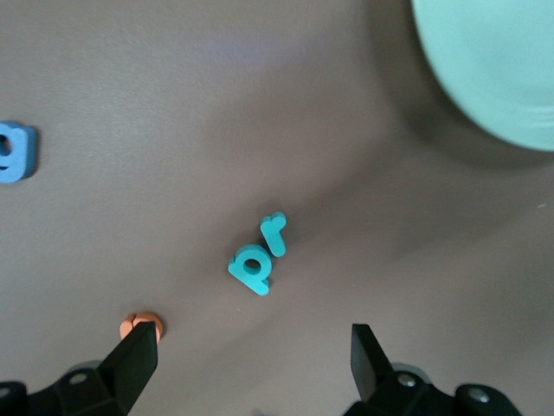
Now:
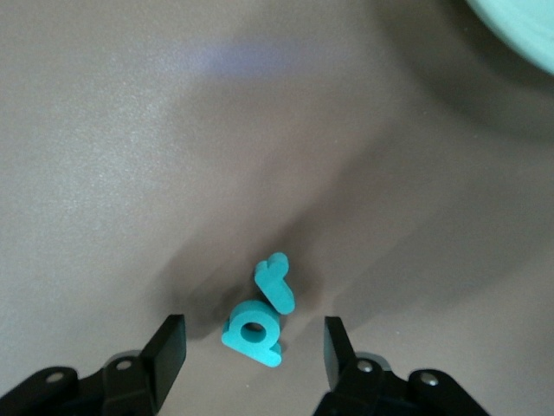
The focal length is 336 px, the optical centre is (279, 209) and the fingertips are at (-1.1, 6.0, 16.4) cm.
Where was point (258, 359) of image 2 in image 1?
[252, 287]
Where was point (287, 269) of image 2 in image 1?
[284, 225]
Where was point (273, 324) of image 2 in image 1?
[267, 262]
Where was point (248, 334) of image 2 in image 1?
[248, 267]
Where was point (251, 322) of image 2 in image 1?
[251, 259]
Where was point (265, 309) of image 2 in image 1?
[263, 251]
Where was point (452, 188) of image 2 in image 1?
[409, 186]
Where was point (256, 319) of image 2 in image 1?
[256, 257]
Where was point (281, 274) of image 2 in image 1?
[279, 227]
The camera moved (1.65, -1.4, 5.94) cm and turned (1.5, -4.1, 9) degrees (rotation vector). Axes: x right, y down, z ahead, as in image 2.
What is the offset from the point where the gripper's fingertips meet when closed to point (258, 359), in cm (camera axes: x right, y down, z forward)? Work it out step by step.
Match in image 1: (252, 287)
Lens distortion: small
With the camera's turn undone = (252, 287) rotated by (-1.5, 4.1, -9) degrees = (289, 298)
Parallax in y = 298 - 359 = -61 px
Pixels from centre = 298 - 209 = 89 px
Depth = (focal length * move down - pixels from centre * move ahead) / parallax = (336 * (-1.4) - 89 * 5.94) / (-61) = (-470.4 - 528.66) / (-61) = -999.06 / (-61) = 16.4 cm
Right of the camera = (x - centre x) * depth / focal length = (258 - 279) * 16.4 / 336 = -1.0 cm
Down from the camera = (y - centre y) * depth / focal length = (359 - 209) * 16.4 / 336 = 7.3 cm
From the fingertips = (right, down, depth) - fingertips = (-1.0, 7.3, 16.4) - (-1.1, 6.0, 16.4) = (0.1, 1.3, 0.0) cm
Would the fingertips close on that exact spot? maybe
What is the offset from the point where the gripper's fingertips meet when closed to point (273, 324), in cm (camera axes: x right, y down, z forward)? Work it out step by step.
Match in image 1: (267, 262)
Lens distortion: small
With the camera's turn undone = (267, 262) rotated by (-1.5, 4.1, -9) degrees = (300, 270)
Parallax in y = 270 - 324 = -54 px
Pixels from centre = 270 - 209 = 61 px
Depth = (focal length * move down - pixels from centre * move ahead) / parallax = (336 * (-1.4) - 61 * 5.94) / (-54) = (-470.4 - 362.34) / (-54) = -832.74 / (-54) = 15.4 cm
Right of the camera = (x - centre x) * depth / focal length = (273 - 279) * 15.4 / 336 = -0.3 cm
Down from the camera = (y - centre y) * depth / focal length = (324 - 209) * 15.4 / 336 = 5.3 cm
From the fingertips = (right, down, depth) - fingertips = (-0.3, 5.3, 15.4) - (-1.1, 6.0, 16.4) = (0.8, -0.7, -1.0) cm
Would the fingertips close on that exact spot? yes
